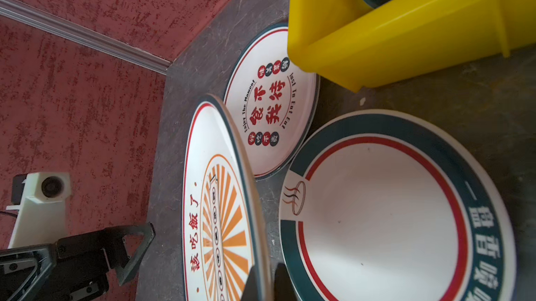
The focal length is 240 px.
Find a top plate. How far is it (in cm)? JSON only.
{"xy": [271, 91], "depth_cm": 33.1}
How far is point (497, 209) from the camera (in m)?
0.135
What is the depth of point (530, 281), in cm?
13.3
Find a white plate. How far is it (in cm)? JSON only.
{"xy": [397, 231], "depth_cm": 18.3}
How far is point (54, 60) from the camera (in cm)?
63.4
